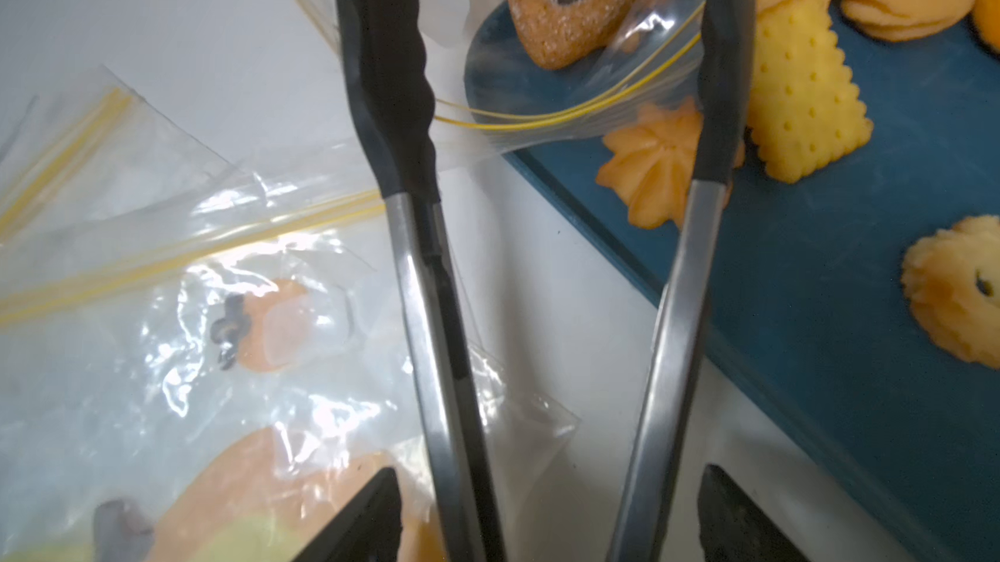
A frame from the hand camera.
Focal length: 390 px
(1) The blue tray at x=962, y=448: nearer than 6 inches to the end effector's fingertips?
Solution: Yes
